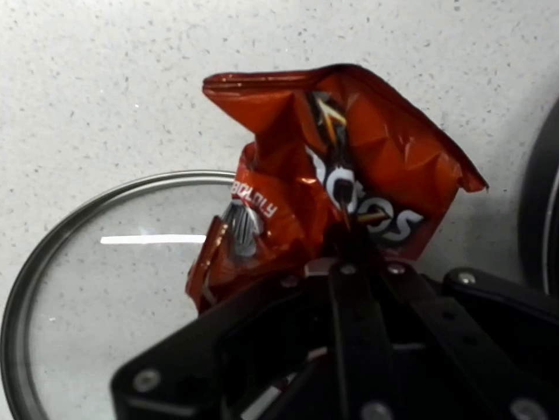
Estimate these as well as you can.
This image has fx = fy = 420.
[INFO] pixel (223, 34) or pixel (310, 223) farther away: pixel (223, 34)
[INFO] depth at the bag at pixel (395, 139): 0.153 metres
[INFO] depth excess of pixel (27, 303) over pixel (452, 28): 0.045 metres
